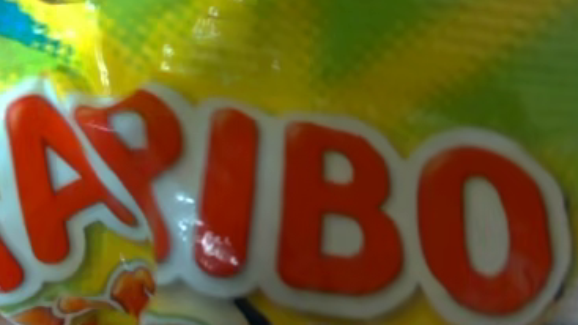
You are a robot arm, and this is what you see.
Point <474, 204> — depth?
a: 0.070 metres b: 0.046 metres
a
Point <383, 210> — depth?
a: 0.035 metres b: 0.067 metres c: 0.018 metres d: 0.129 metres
b
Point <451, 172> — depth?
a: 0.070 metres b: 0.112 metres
a
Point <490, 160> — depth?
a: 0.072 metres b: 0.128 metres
a
